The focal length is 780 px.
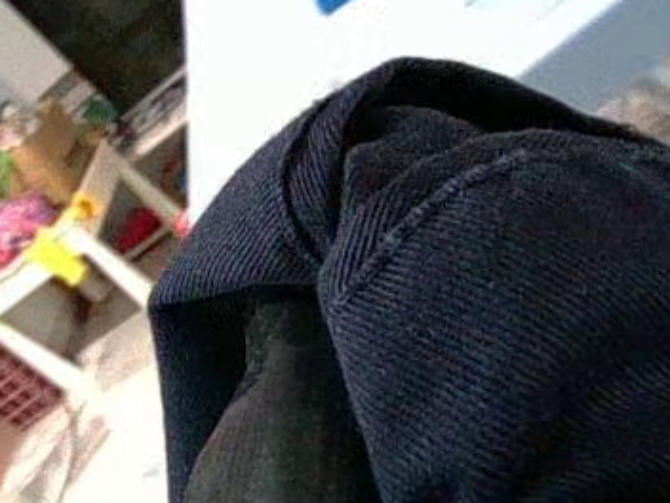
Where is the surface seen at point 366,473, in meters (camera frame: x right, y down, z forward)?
(0.002, 0.018, 0.062)

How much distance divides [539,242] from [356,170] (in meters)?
0.020

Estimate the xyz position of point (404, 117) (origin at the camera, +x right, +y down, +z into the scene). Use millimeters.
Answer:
(8, -15, 88)

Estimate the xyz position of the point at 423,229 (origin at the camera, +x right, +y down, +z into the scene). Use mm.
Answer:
(7, -2, 60)

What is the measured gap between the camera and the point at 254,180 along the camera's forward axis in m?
0.086

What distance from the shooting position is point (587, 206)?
0.208 ft

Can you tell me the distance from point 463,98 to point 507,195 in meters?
0.042

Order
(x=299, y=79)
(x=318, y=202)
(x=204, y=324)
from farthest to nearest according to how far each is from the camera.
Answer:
1. (x=299, y=79)
2. (x=204, y=324)
3. (x=318, y=202)

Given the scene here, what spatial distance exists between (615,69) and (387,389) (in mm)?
343

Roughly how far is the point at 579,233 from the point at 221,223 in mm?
43

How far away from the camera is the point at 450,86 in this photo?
0.323 feet

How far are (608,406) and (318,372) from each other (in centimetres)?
2.5

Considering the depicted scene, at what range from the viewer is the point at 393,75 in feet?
0.308

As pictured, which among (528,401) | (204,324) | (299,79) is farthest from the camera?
(299,79)

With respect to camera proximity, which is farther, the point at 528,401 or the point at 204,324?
the point at 204,324

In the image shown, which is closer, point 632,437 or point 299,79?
point 632,437

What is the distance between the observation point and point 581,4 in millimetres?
365

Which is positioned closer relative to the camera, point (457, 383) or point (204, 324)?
point (457, 383)

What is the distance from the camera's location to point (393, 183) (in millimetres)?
66

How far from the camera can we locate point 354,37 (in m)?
0.510

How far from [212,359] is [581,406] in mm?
55

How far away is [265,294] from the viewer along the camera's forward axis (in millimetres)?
86

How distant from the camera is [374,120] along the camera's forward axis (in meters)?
0.087
